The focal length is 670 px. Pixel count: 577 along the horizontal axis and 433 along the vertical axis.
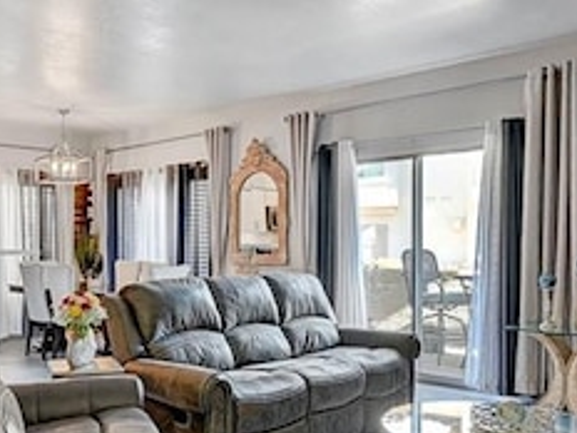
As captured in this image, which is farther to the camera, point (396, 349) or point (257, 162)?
point (257, 162)

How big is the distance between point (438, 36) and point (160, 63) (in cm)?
214

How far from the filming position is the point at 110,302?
3.94 metres

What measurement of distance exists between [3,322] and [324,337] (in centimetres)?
475

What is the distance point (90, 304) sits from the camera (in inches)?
139

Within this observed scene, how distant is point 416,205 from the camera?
631cm

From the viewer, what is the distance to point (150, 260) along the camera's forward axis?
27.3ft

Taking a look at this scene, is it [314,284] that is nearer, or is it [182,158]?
[314,284]

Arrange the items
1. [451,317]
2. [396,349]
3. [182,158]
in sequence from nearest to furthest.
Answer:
[396,349] < [451,317] < [182,158]

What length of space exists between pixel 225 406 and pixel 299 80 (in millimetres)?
3703

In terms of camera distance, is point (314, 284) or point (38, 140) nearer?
point (314, 284)

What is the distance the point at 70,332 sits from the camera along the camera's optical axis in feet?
11.4

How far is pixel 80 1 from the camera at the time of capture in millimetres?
3940

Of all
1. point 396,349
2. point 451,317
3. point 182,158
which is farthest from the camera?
point 182,158

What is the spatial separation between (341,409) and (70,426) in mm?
1830

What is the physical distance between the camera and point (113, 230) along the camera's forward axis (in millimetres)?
8792

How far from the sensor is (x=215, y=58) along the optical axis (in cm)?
537

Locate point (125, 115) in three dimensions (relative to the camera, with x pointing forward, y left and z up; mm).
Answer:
(7743, 1983, 1188)

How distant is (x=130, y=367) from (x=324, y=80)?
358 cm

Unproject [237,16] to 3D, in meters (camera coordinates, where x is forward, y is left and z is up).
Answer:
(4.37, 0.37, 1.28)

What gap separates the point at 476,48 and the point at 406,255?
1.92 metres

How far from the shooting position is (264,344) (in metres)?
4.37

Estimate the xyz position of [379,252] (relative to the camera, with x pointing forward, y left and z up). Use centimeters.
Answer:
(659, -80, -36)
